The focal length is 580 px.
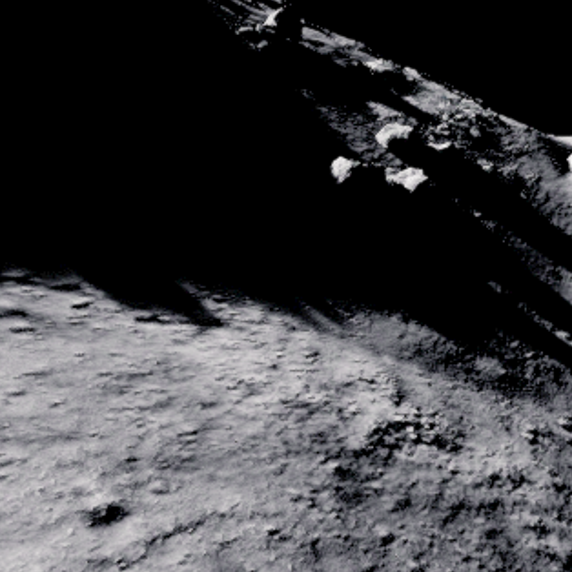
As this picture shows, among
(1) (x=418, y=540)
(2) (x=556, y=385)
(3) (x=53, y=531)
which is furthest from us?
(2) (x=556, y=385)

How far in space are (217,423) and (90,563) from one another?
4.94 metres

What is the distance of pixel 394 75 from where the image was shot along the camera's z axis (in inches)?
1958

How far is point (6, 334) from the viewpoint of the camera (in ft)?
47.2

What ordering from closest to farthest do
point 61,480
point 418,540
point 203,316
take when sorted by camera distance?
point 61,480
point 418,540
point 203,316

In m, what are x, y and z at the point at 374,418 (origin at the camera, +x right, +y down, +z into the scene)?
(2.66, 3.87, 18.18)

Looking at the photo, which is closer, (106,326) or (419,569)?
(419,569)

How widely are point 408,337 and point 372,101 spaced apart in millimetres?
27631

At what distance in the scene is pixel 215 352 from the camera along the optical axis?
17573 millimetres

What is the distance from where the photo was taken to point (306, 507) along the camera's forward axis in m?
13.4

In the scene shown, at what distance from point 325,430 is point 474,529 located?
436 cm

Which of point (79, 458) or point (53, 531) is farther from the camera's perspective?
point (79, 458)

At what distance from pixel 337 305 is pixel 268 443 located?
10859 mm

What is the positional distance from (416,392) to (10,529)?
1443cm

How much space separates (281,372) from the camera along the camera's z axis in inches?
714

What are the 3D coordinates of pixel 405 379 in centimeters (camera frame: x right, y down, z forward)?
(435, 330, 2185)

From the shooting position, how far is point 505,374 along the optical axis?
26728 millimetres

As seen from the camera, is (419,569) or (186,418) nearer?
(419,569)

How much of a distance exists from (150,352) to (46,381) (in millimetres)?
3209

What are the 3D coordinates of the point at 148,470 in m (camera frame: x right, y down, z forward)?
(-2.80, 3.69, 12.42)

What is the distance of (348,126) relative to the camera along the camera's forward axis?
40874 millimetres

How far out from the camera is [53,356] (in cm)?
1434

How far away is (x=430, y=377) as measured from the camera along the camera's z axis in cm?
2316
